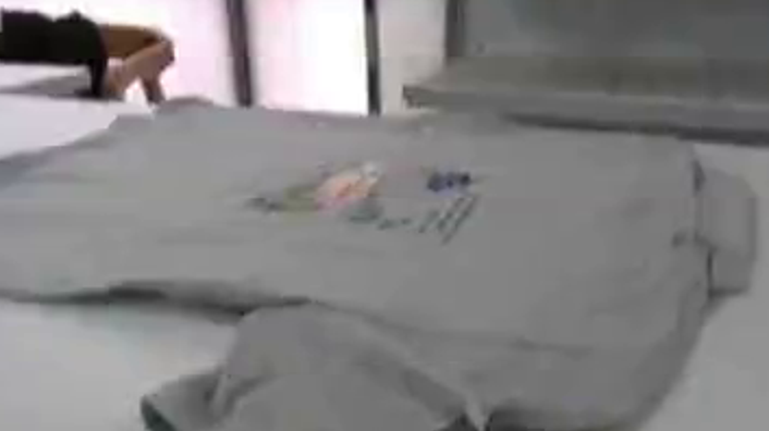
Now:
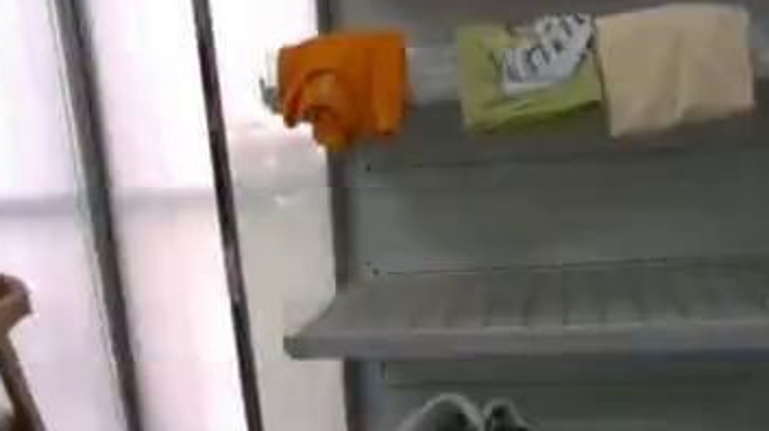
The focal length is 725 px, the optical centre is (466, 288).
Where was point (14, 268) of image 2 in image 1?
[160, 22]
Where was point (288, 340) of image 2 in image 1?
[408, 90]
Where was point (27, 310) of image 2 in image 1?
[171, 58]
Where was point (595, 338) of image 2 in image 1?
[670, 111]
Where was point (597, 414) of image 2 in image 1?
hidden
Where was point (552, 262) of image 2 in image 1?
[642, 55]
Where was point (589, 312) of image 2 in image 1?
[668, 92]
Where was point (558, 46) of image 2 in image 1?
out of view
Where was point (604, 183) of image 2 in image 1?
out of view
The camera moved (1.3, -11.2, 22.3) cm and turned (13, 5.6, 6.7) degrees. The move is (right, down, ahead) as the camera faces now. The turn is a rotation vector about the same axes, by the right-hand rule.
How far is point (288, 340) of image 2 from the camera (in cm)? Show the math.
In image 1: (408, 90)
Lens distortion: small
Without the rotation = (408, 90) rotated by (-13, -5.6, -6.7) degrees = (326, 269)
Shift in y = 269 − 340 = -71 px
Pixels from centre = 269 − 288 = -19 px
Depth = (focal length × move down − pixels from centre × move ahead) / shift = (725 × (-11.2) − (-19) × 22.3) / (-71) = (-8120 − (-423.7)) / (-71) = -7696.3 / (-71) = 108.4 cm
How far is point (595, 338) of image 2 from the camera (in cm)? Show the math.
In image 1: (670, 111)
Lens distortion: small
Without the rotation = (670, 111) rotated by (-13, -5.6, -6.7) degrees = (579, 263)
Shift in y = 263 − 338 = -75 px
Pixels from centre = 263 − 288 = -25 px
Depth = (focal length × move down − pixels from centre × move ahead) / shift = (725 × (-11.2) − (-25) × 22.3) / (-75) = (-8120 − (-557.5)) / (-75) = -7562.5 / (-75) = 100.8 cm
